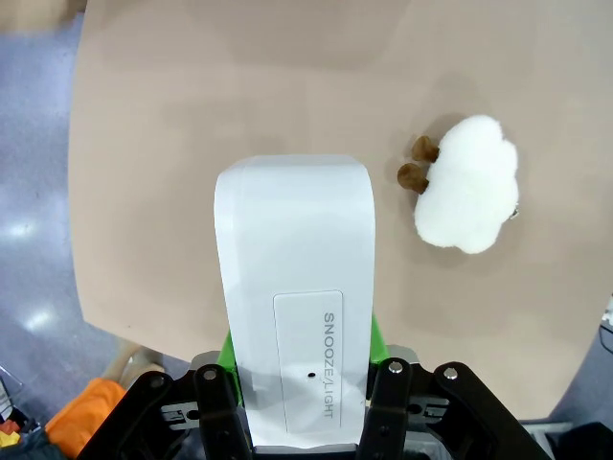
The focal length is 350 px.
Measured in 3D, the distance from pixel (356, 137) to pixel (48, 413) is 319.7cm.
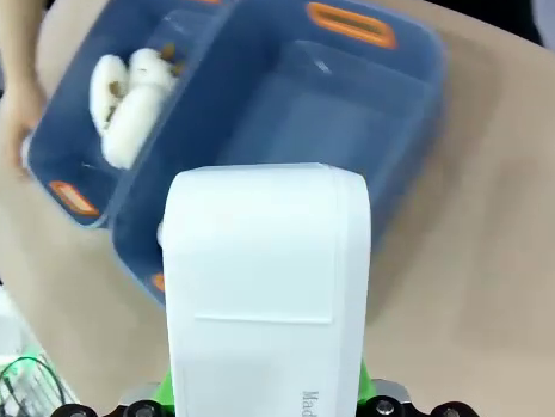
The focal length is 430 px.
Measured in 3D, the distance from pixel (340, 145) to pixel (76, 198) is 29.4cm.
